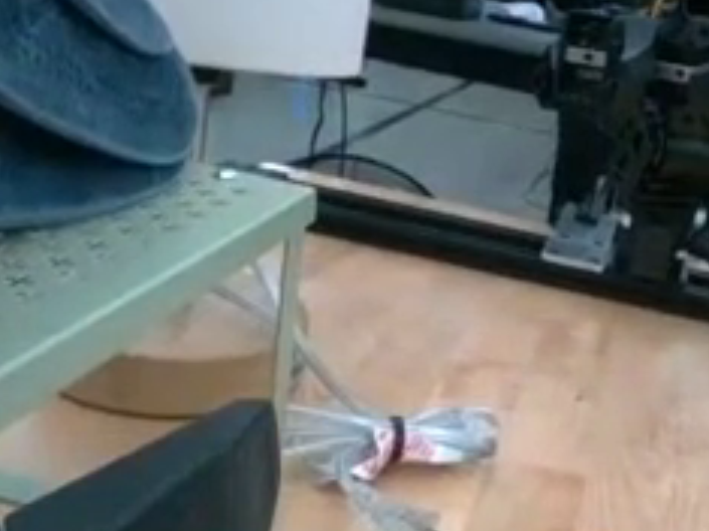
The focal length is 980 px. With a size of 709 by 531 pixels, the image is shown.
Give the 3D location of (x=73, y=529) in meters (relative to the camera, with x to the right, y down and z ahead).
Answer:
(-0.021, 0.020, 0.078)

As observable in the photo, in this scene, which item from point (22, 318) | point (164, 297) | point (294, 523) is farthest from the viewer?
point (294, 523)

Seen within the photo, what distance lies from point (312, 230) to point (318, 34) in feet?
1.225

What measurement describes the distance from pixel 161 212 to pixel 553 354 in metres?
0.385

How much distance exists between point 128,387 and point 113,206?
215mm

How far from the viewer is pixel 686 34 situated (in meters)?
0.570

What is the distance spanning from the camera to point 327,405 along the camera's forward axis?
20.96 inches

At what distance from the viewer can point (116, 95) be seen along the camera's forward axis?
300mm

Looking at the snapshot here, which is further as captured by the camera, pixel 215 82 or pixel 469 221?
pixel 469 221

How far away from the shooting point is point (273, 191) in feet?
1.142

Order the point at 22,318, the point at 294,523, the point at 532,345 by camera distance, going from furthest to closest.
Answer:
the point at 532,345 → the point at 294,523 → the point at 22,318

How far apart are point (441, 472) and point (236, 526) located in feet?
1.275

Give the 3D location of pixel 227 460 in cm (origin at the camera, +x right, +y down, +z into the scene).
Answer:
(-1.1, 1.8, 9.6)

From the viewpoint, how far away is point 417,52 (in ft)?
4.041

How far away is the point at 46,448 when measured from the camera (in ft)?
1.553

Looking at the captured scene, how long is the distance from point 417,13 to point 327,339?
73.4 centimetres

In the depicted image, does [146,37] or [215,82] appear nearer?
[146,37]

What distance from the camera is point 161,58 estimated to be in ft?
1.102

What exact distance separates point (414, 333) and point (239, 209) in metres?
0.340

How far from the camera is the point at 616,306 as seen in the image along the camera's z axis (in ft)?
2.411

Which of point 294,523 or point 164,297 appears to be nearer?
point 164,297

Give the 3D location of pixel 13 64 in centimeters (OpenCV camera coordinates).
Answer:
(-8.0, -4.8, 25.2)

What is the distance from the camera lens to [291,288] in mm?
362
